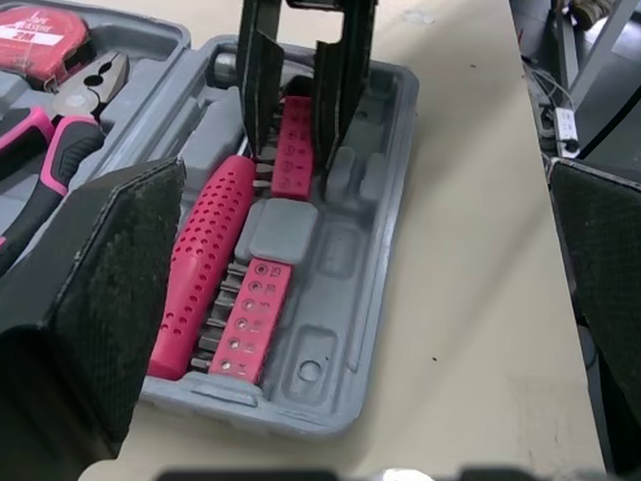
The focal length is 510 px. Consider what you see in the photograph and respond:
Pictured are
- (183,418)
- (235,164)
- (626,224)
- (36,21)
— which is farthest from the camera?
(36,21)

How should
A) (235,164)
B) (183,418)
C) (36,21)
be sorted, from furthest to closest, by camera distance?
(36,21)
(235,164)
(183,418)

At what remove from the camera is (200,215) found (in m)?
0.197

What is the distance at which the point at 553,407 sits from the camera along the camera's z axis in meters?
0.168

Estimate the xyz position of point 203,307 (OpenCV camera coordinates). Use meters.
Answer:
(-0.040, 0.023, 0.179)

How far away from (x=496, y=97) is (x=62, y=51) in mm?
231

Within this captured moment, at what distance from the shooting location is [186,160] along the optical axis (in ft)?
0.725

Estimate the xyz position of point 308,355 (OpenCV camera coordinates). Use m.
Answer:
(-0.004, 0.038, 0.172)

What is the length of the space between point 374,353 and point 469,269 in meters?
0.056

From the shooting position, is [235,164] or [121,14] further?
[121,14]

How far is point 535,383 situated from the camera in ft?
0.569

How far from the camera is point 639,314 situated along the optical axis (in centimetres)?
7.0

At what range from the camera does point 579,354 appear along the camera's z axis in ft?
0.592

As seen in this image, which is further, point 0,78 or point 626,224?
point 0,78

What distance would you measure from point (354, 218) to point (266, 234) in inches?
1.50

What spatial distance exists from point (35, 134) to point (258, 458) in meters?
0.170

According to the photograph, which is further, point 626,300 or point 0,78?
point 0,78

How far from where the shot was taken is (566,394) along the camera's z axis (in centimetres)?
17.1

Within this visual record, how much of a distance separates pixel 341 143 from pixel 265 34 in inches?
2.33

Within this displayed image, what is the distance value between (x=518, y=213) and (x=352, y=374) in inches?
4.36

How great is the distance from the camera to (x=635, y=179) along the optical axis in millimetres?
72

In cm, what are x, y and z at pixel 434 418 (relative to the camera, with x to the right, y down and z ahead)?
(3.7, 5.7, 16.5)

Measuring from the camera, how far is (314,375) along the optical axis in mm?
167
